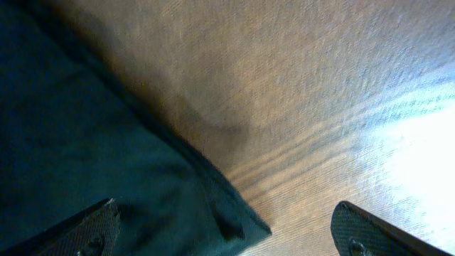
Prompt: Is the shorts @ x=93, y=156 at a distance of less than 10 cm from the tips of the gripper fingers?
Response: nope

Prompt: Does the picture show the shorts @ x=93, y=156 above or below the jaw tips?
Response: above

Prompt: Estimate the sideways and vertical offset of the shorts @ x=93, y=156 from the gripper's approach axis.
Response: left: 10.5 cm / down: 2.6 cm

